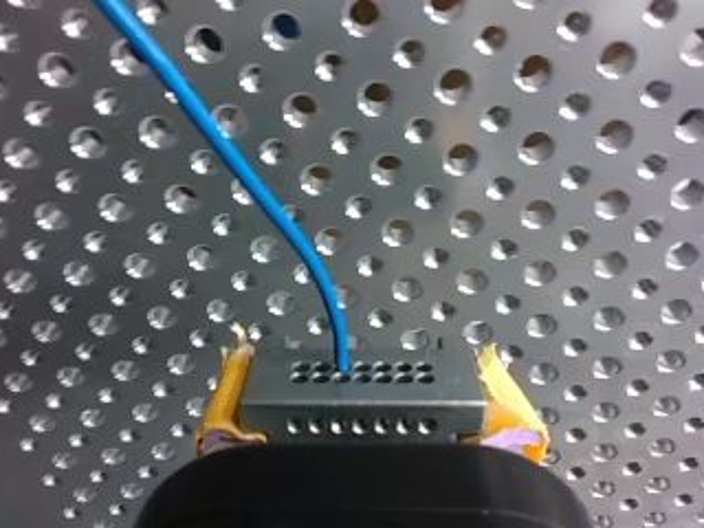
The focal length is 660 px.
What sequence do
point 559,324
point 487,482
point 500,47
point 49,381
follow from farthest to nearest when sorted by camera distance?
point 49,381, point 559,324, point 500,47, point 487,482

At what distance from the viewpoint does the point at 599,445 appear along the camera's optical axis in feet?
0.797

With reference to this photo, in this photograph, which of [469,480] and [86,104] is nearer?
[469,480]

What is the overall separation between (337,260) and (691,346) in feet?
0.385

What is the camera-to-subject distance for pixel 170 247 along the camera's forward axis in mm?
201

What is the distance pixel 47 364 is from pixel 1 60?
0.341ft

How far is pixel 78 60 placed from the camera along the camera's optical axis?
172 millimetres

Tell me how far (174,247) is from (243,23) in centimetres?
7.0

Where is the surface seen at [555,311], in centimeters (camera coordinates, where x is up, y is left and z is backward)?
(-1.5, -6.4, -20.8)

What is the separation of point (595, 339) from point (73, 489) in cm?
20.7

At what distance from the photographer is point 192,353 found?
8.77 inches

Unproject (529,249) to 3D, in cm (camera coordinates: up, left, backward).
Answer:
(0.4, -5.2, -19.6)

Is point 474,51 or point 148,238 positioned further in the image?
point 148,238

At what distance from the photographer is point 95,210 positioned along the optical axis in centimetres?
19.5

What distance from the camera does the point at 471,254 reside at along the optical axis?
0.649ft

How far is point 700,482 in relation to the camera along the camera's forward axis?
24.6 centimetres

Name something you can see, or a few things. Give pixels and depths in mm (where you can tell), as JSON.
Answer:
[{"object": "perforated counter", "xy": [606, 166], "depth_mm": 182}, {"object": "black connector", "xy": [359, 416], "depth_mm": 107}, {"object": "blue cable", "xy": [243, 166]}]

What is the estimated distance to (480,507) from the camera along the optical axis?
0.075 m
